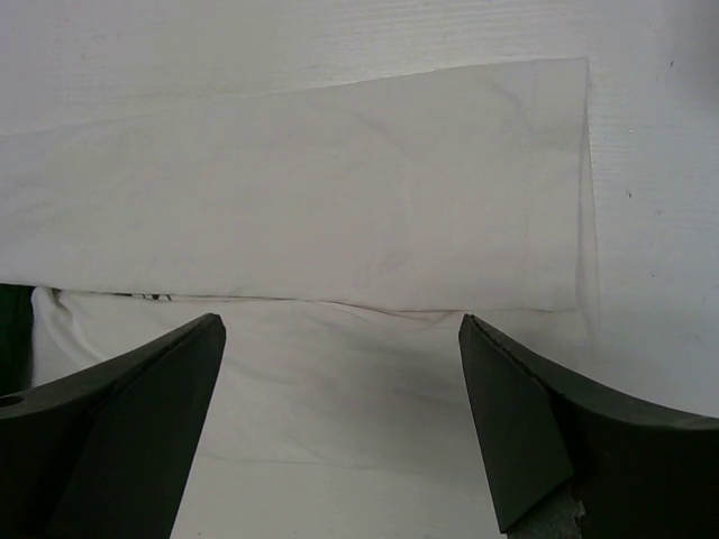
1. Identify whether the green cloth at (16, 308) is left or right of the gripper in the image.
left
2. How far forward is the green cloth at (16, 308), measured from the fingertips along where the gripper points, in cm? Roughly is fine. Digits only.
10
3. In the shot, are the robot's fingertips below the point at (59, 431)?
no
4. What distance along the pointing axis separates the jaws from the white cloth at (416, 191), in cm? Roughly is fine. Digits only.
12
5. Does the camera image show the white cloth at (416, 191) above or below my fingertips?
above
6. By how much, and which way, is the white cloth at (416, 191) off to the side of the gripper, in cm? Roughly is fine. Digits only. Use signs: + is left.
-4
